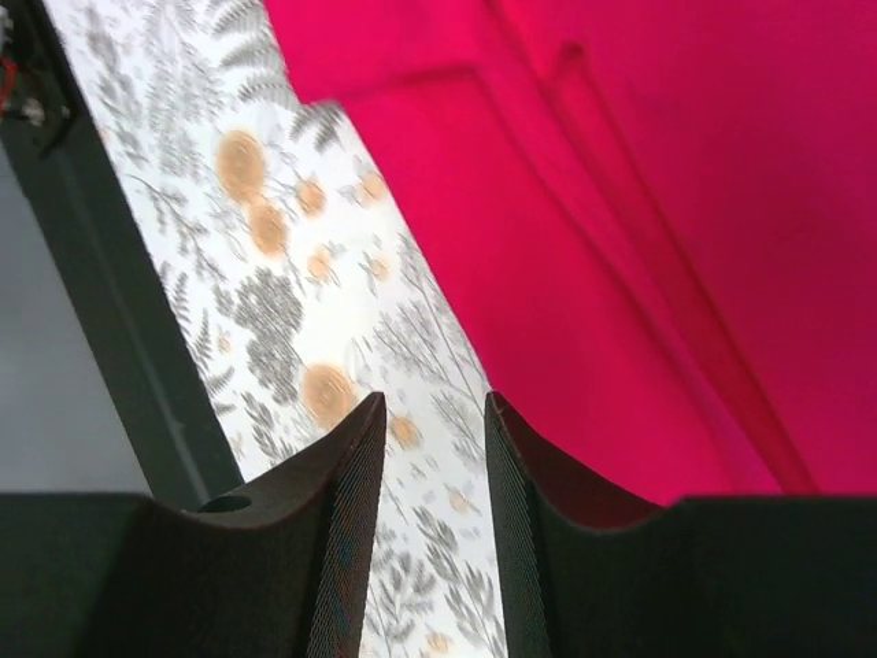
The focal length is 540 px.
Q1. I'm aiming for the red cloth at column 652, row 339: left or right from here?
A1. Horizontally, the red cloth at column 652, row 339 is offset from the gripper to the right.

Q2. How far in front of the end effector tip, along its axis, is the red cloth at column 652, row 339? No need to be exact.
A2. Looking down the gripper's axis, the fingertips are behind the red cloth at column 652, row 339 by 6 centimetres.

